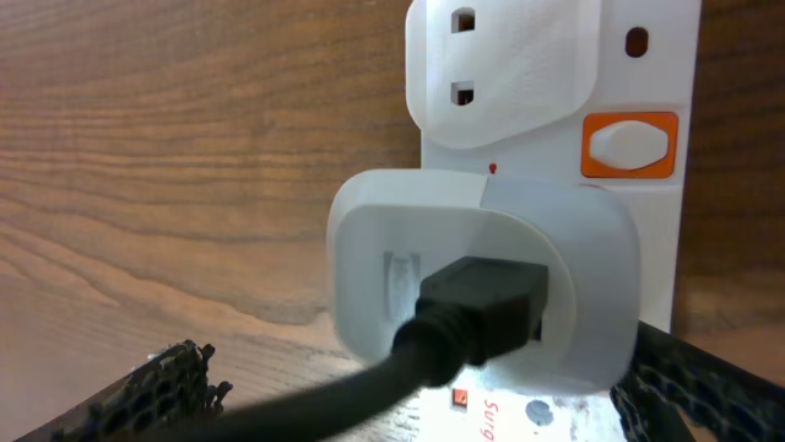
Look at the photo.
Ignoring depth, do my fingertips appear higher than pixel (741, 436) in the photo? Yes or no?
yes
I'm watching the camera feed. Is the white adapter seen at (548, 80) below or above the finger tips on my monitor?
above
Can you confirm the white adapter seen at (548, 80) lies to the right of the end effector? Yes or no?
yes
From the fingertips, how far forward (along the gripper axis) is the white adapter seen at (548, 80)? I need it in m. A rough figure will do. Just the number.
0.03
